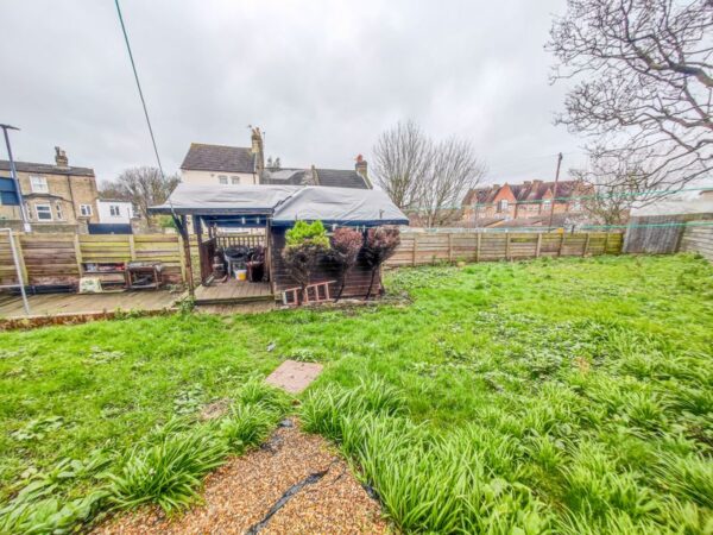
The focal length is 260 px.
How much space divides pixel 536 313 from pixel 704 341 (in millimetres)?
1949

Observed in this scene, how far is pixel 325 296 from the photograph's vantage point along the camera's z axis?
6.22 metres

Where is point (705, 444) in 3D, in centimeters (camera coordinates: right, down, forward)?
(258, 131, 190)

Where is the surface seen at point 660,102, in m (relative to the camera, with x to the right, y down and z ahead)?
(3.93, -2.13, 3.31)

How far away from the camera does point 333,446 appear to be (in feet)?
6.03

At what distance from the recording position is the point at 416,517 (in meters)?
1.28

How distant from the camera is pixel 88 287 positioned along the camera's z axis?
7.06m

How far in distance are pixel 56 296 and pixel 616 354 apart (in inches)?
468

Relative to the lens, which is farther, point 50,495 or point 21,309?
point 21,309

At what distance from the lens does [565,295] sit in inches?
243

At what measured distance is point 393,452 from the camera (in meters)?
1.67

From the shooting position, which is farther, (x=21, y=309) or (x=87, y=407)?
(x=21, y=309)

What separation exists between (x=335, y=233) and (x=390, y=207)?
185 centimetres

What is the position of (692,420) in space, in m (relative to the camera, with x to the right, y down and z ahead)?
(2.78, 1.27, 2.12)

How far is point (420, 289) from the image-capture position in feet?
23.4

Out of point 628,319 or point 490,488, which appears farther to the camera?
point 628,319

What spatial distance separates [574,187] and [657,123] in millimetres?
1375

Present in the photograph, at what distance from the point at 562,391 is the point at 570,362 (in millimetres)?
936

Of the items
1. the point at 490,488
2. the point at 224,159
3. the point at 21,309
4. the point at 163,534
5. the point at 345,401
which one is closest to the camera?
the point at 163,534

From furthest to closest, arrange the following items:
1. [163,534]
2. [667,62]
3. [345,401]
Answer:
[667,62]
[345,401]
[163,534]

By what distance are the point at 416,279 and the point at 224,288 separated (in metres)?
5.81

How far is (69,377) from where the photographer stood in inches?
114

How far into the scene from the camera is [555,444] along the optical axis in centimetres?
200
